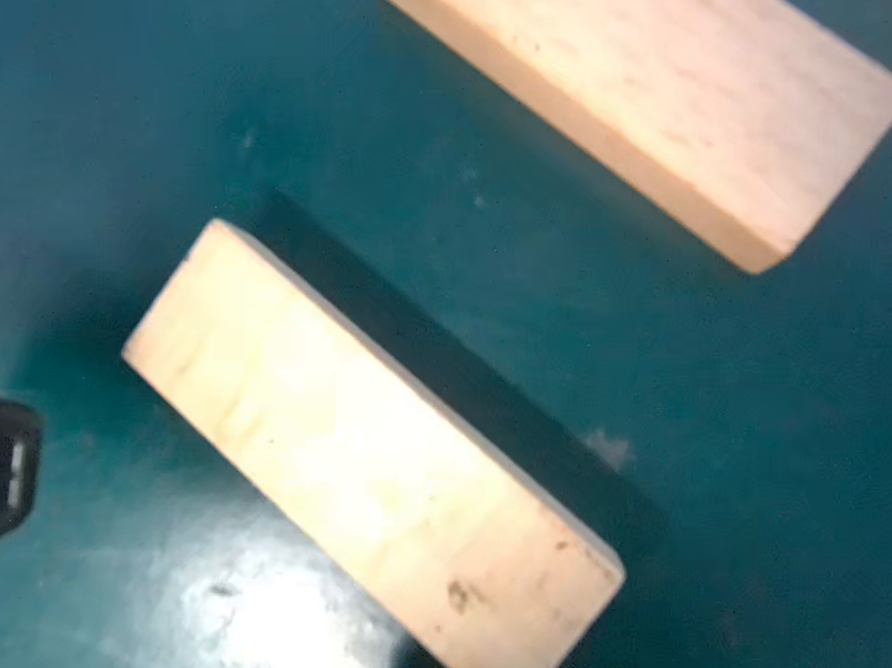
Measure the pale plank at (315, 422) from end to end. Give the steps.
True span ≈ 7.6 cm
Opposite edges: (162, 289), (572, 647)
Span in pixels = √((572 - 162)² + (647 - 289)²) = 544 px
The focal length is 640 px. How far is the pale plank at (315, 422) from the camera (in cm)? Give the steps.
Distance from the camera = focal length · true span / span in pixels = 640 · 7.6 / 544 = 8.9 cm
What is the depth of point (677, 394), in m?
0.10
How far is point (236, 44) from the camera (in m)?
0.11
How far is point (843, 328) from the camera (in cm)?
9.4
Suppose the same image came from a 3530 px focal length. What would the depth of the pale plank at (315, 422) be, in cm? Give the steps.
Distance from the camera = focal length · true span / span in pixels = 3530 · 7.6 / 544 = 49.3 cm
